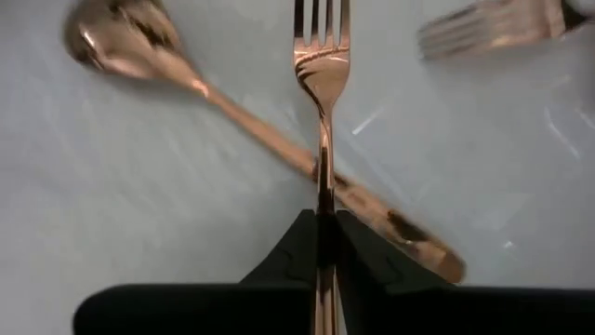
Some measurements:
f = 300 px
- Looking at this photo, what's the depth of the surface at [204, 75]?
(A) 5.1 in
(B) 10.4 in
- (A) 5.1 in
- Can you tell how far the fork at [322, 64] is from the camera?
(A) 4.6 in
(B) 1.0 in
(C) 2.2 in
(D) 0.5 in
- (A) 4.6 in
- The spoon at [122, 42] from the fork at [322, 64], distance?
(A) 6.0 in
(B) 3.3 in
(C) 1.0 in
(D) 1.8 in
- (B) 3.3 in
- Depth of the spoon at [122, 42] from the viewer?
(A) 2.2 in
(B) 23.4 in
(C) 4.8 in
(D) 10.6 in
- (C) 4.8 in
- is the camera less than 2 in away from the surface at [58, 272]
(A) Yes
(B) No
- (B) No
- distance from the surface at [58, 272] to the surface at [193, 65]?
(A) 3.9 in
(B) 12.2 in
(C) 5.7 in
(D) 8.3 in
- (A) 3.9 in
